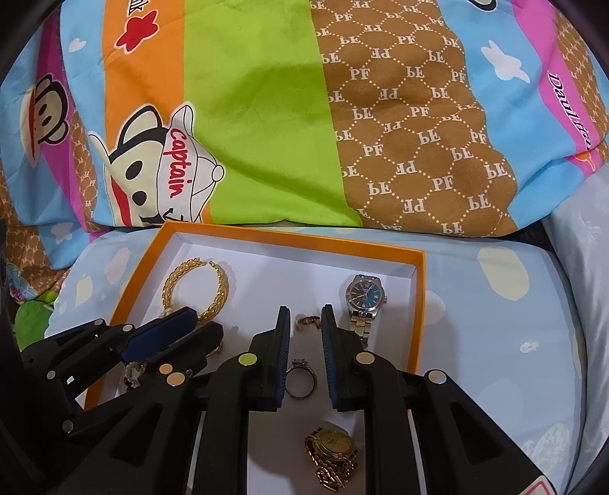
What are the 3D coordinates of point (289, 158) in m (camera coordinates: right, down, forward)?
(-0.015, -0.088, 0.200)

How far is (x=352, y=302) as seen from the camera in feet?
0.46

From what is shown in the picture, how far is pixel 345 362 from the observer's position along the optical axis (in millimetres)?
76

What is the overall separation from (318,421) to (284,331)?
0.06m

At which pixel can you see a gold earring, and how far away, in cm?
(308, 320), 14.4 cm

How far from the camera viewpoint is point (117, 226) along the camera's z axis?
287 mm

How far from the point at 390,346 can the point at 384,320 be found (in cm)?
1.7

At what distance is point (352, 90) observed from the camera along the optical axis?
167 mm

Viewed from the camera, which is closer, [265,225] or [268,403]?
[268,403]

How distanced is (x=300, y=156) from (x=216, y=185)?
98mm

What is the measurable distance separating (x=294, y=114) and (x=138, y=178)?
19.7 centimetres

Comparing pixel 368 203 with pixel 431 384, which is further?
pixel 368 203

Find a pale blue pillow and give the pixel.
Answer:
(579,267)

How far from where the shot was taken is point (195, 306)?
0.16 metres

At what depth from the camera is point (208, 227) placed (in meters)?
0.17

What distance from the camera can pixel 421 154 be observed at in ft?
0.53

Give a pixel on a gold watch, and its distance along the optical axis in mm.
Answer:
(333,453), 85 mm

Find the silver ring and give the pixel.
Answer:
(301, 379)

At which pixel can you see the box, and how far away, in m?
[417, 305], 0.116 m

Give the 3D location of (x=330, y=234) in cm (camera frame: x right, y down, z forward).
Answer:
(2.1, -1.8, 19.7)

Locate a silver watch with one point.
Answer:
(364,299)

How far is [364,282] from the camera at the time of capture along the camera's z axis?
0.475ft

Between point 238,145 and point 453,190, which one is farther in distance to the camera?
point 238,145
